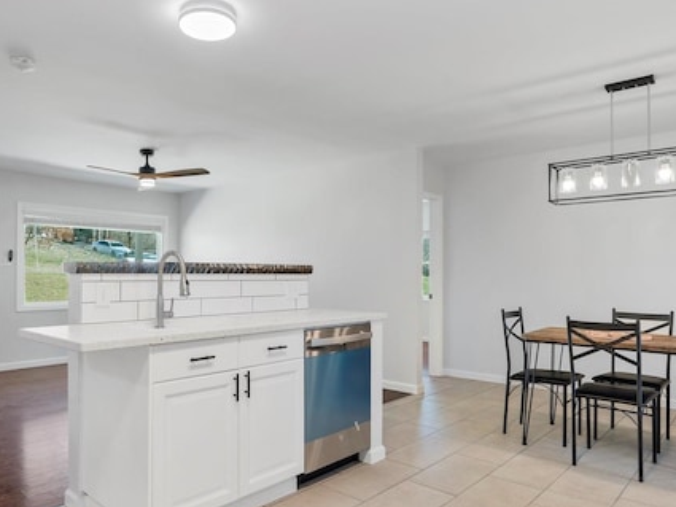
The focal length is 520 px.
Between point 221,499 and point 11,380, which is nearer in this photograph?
point 221,499

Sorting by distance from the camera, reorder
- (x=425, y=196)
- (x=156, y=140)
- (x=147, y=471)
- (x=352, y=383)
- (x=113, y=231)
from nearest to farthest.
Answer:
(x=147, y=471)
(x=352, y=383)
(x=156, y=140)
(x=425, y=196)
(x=113, y=231)

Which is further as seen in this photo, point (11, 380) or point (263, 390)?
point (11, 380)

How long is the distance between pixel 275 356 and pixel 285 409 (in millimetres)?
296

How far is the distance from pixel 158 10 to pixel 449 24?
150cm

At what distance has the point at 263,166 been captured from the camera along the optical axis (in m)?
6.32

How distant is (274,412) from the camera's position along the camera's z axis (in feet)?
8.76

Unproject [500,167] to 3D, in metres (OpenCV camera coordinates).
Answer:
(1.75, -0.94, 6.03)

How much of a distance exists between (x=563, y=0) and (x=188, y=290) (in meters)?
2.35

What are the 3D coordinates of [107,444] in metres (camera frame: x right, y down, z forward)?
(-1.08, 0.89, 2.30)

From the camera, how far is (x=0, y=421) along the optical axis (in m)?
3.94

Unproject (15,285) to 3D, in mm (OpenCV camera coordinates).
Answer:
(-4134, 405, 6226)

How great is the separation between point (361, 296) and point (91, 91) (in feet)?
11.1

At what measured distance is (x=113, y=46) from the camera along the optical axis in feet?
9.57

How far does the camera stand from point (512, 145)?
549 centimetres

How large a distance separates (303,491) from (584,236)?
13.2ft

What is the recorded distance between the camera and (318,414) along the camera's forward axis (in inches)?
117

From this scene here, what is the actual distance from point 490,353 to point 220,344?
4.30 metres

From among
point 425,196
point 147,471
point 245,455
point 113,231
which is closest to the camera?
point 147,471

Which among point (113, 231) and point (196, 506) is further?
point (113, 231)

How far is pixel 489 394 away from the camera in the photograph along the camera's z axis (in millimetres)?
5378

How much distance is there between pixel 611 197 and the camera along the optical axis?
4.03 metres

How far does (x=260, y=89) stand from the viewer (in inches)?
148
